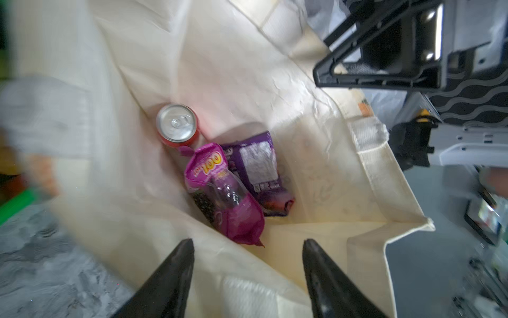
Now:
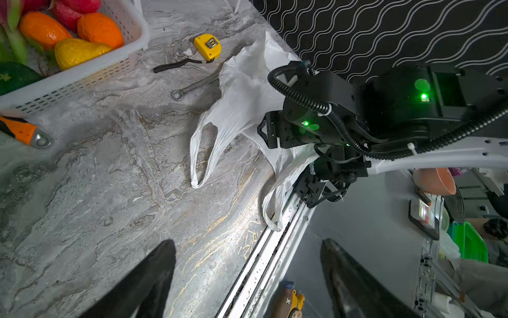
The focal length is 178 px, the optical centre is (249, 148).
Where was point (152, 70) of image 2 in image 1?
hidden
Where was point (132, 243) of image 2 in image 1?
hidden
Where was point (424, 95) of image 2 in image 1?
moved
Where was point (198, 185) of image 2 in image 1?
hidden
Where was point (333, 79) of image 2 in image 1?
moved
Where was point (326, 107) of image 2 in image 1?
moved
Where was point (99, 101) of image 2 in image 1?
hidden
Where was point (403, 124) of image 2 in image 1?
moved
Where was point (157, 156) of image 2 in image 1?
hidden
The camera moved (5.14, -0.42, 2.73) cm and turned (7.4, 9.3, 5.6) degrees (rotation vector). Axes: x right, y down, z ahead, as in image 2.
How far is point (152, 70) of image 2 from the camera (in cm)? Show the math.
In image 1: hidden, so can't triangulate
Depth ≈ 39.2 cm
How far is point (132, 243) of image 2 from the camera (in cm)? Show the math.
In image 1: hidden, so can't triangulate
Depth ≈ 30.6 cm
